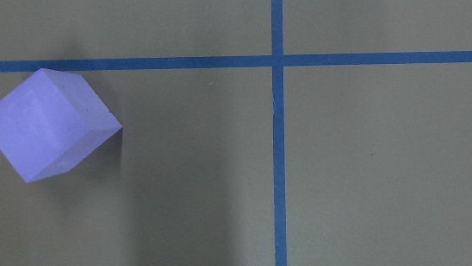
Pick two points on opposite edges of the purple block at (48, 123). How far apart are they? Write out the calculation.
Actual span ~ 8.3 cm
Edge pixels: (6, 158), (92, 89)
Apparent span = sqrt((92 - 6)**2 + (158 - 89)**2) = 110 px
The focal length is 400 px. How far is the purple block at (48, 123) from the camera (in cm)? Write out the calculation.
Distance from the camera = focal length * actual span / apparent span = 400 * 8.3 / 110 = 30.2 cm
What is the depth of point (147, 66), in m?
0.352
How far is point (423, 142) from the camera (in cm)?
35.1
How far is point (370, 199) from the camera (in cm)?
34.9
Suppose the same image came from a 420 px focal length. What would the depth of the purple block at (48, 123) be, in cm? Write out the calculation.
Distance from the camera = focal length * actual span / apparent span = 420 * 8.3 / 110 = 31.7 cm
